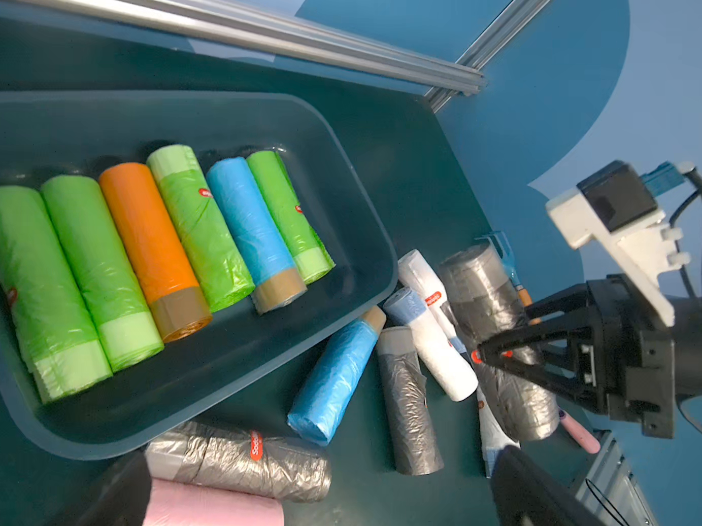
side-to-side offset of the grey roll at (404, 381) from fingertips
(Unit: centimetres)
Right 9.5cm
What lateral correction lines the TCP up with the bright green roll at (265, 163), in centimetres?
Left 5.6cm
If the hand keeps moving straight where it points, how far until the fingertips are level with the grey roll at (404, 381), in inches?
8.5in
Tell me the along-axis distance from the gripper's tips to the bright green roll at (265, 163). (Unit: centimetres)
30.5cm
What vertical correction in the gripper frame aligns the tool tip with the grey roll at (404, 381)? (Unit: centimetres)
Down 19.4cm
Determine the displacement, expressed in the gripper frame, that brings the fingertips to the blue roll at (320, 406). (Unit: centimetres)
Right 0.2cm, down 16.4cm, forward 15.9cm
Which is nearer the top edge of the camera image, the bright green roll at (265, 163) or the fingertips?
The bright green roll at (265, 163)
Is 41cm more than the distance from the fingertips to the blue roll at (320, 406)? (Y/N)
Y
